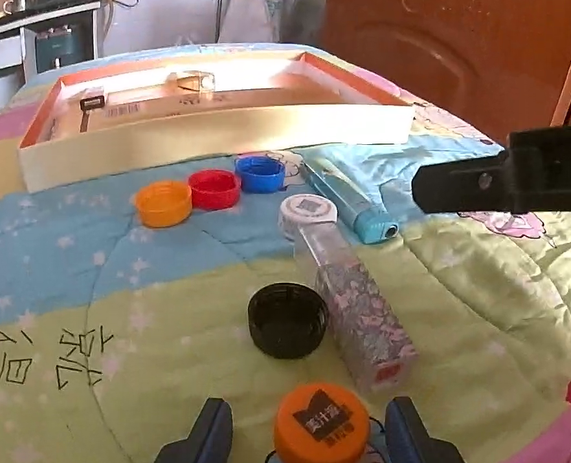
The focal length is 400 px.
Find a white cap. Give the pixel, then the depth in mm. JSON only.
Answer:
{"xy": [309, 215], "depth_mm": 196}

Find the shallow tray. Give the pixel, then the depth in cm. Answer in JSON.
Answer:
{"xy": [219, 138], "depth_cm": 26.6}

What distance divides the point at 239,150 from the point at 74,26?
171.1 centimetres

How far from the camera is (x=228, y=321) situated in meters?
0.155

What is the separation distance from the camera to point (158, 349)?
0.459ft

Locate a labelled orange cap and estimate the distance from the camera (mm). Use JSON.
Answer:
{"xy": [322, 438], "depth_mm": 103}

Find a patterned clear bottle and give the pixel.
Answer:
(361, 319)

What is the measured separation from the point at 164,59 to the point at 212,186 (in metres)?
0.278

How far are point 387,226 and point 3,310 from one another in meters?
0.192

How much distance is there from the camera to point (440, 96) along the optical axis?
2.533ft

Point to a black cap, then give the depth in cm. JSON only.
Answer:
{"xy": [288, 320], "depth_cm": 14.6}

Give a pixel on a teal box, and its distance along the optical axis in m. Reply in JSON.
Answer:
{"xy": [348, 196], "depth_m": 0.222}

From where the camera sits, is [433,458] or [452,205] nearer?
[433,458]

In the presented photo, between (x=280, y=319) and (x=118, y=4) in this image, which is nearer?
(x=280, y=319)

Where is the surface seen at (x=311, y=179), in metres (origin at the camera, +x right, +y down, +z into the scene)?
(0.016, -0.033, 0.247)

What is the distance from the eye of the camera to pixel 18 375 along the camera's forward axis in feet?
0.395

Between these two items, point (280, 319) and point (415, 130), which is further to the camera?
point (415, 130)

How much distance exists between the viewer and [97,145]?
0.763 feet

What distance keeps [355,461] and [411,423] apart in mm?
24

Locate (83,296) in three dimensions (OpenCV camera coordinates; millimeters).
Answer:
(-89, 25, 158)

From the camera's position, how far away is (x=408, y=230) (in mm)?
215

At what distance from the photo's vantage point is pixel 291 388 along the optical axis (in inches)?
5.16

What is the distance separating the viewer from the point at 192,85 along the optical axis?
15.76 inches
